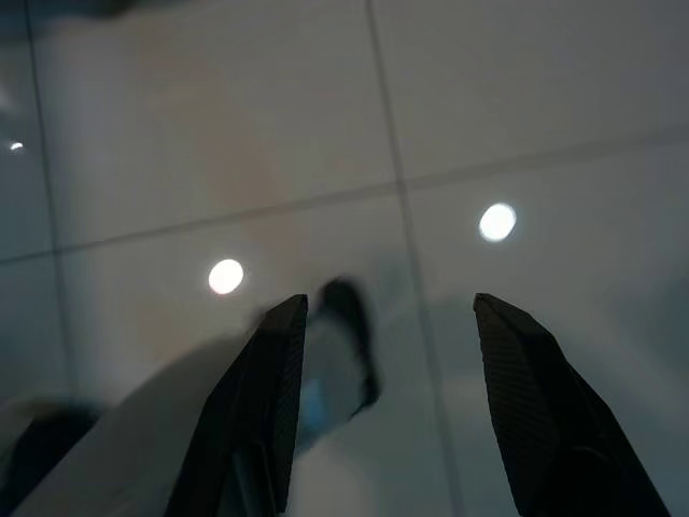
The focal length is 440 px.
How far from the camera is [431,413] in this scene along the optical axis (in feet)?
2.040

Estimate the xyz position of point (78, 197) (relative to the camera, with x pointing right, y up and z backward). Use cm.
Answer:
(-48.9, 10.4, -79.5)

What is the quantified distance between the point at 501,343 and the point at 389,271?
54.4cm

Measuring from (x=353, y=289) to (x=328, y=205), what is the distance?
132mm

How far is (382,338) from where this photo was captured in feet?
2.095

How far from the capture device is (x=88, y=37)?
2.768ft

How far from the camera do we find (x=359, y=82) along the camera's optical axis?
67.0 cm

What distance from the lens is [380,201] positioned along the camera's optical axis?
0.655 metres

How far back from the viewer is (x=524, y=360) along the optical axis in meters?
0.084

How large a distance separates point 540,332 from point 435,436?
1.938ft

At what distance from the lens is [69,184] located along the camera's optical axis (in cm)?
80.5

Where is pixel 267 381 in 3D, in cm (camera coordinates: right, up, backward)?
(-1.4, -2.3, -7.8)

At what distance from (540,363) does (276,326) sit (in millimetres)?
53

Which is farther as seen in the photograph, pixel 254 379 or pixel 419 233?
pixel 419 233

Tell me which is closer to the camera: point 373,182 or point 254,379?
point 254,379

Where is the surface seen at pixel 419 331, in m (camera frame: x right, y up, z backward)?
(0.107, -0.111, -0.631)

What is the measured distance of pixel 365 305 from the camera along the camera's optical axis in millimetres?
648

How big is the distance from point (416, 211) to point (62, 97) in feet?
2.370

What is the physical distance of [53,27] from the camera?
85.8 centimetres

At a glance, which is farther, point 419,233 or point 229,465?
point 419,233

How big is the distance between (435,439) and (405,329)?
0.161 m
